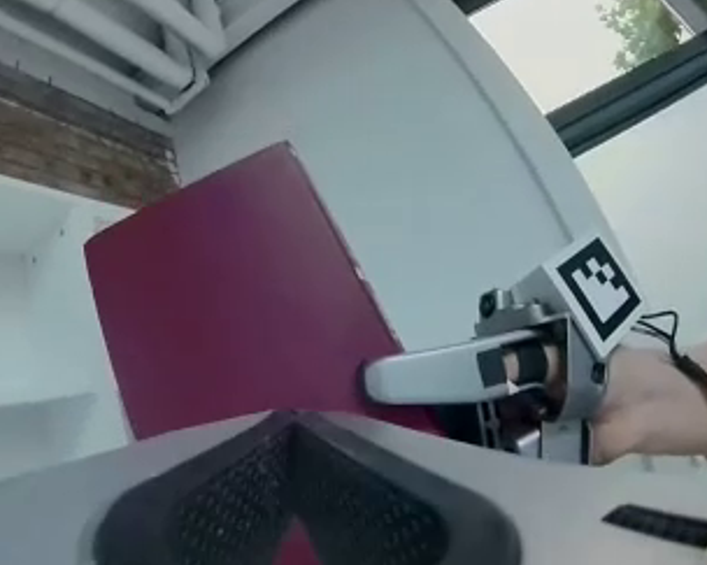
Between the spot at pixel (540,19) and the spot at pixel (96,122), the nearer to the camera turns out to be the spot at pixel (96,122).
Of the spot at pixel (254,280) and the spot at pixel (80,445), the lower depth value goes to the spot at pixel (254,280).
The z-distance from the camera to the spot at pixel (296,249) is 21.4 cm.
